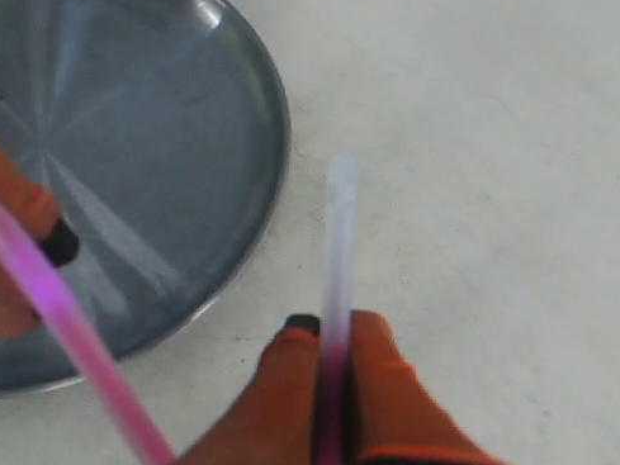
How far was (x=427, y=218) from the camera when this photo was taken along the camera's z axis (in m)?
0.34

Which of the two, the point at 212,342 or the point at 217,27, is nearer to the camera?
the point at 212,342

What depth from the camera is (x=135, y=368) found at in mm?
300

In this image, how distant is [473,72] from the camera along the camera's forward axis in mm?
366

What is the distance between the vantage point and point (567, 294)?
328 millimetres

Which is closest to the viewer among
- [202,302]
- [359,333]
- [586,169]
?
[359,333]

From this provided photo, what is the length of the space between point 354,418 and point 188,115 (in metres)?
0.28

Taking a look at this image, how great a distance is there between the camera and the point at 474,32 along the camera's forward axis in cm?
37.5

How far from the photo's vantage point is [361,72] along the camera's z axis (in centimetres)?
36.2

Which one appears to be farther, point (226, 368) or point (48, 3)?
point (48, 3)

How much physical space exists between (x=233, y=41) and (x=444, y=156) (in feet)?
0.46

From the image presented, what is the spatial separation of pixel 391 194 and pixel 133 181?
0.14m

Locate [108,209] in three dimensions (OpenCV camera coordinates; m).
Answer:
(-0.103, -0.012, 0.325)

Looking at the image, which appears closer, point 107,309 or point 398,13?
point 107,309

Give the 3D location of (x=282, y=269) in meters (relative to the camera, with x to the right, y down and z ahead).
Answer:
(-0.014, 0.019, 0.320)

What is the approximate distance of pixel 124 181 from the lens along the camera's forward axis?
33.1cm

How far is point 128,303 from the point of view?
0.31 metres

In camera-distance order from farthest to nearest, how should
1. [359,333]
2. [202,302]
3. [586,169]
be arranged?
[586,169] → [202,302] → [359,333]

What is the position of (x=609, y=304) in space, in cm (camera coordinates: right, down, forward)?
(15.8, 3.8, 32.8)

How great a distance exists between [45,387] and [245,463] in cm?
23.8

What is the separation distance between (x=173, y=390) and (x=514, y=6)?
0.986 ft

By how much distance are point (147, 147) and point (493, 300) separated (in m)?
0.20

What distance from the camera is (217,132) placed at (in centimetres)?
34.1
